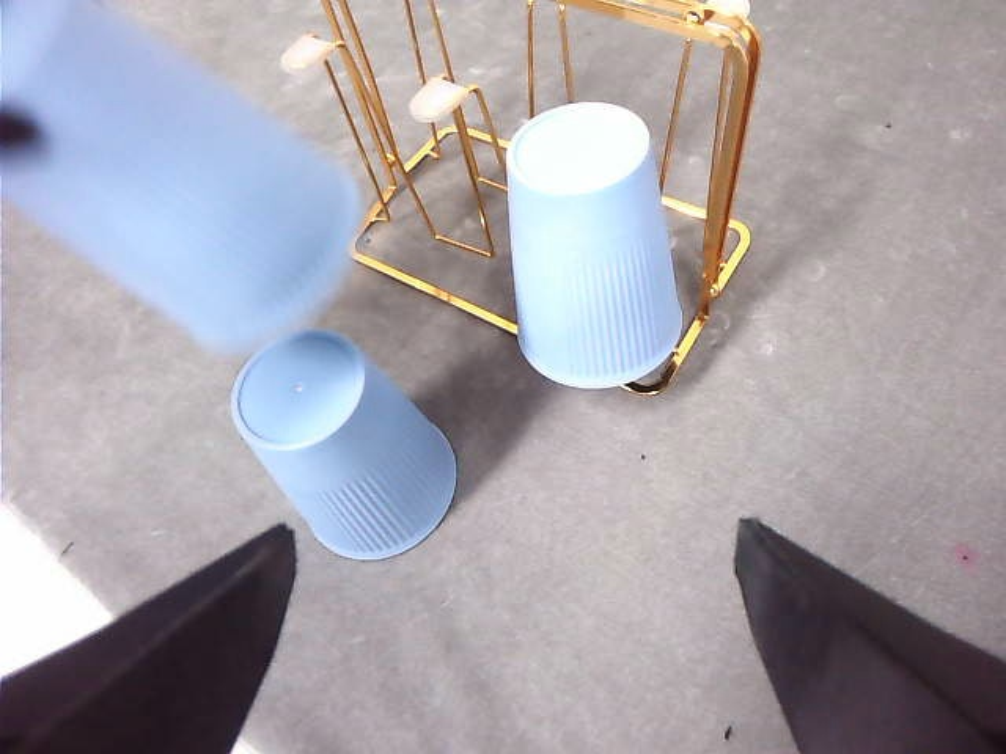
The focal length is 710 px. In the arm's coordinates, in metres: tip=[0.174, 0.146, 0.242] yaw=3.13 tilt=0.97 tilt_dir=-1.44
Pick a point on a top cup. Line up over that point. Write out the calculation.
Top cup: at (594, 242)
Where the gripper would land: (617, 727)
Error right in the image ≈ 0.012 m, ignoring height (the point only appears left of the landing spot because of the viewpoint)
Error up in the image ≈ 0.154 m
Image right, in the arm's axes = (cos(yaw), sin(yaw)) = (cos(3.13), sin(3.13)) = (-1.000, 0.012)
Image up, in the arm's axes = (-sin(yaw), cos(yaw)) = (-0.012, -1.000)
Move = error right · image right + error up · image up = 0.012 · (-1.000, 0.012) + 0.154 · (-0.012, -1.000) = (-0.014, -0.154) m
Target = tip + move = (0.174, 0.146) + (-0.014, -0.154) = (0.160, -0.008) m
Distance to move = √((-0.014)² + (-0.154)²) = 0.155 m
Lined up before the move (within 0.02 m)? 0.155 ≥ 0.02, so no
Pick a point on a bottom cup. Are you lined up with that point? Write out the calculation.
Bottom cup: at (345, 445)
Where the gripper would land: (617, 727)
Error right in the image ≈ -0.094 m
Error up in the image ≈ 0.091 m
Image right, in the arm's axes = (cos(yaw), sin(yaw)) = (cos(3.13), sin(3.13)) = (-1.000, 0.012)
Image up, in the arm's axes = (-sin(yaw), cos(yaw)) = (-0.012, -1.000)
Move = error right · image right + error up · image up = -0.094 · (-1.000, 0.012) + 0.091 · (-0.012, -1.000) = (0.093, -0.092) m
Target = tip + move = (0.174, 0.146) + (0.093, -0.092) = (0.267, 0.054) m
Distance to move = √(0.093² + (-0.092)²) = 0.131 m
Lined up (within 0.02 m)? 0.131 ≥ 0.02, so no
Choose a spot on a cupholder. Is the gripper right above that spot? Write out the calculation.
Cupholder: at (440, 296)
Where the gripper would land: (617, 727)
Error right in the image ≈ -0.089 m
Error up in the image ≈ 0.237 m
Image right, in the arm's axes = (cos(yaw), sin(yaw)) = (cos(3.13), sin(3.13)) = (-1.000, 0.012)
Image up, in the arm's axes = (-sin(yaw), cos(yaw)) = (-0.012, -1.000)
Move = error right · image right + error up · image up = -0.089 · (-1.000, 0.012) + 0.237 · (-0.012, -1.000) = (0.086, -0.238) m
Target = tip + move = (0.174, 0.146) + (0.086, -0.238) = (0.260, -0.092) m
Distance to move = √(0.086² + (-0.238)²) = 0.253 m
Lined up (within 0.02 m)? 0.253 ≥ 0.02, so no
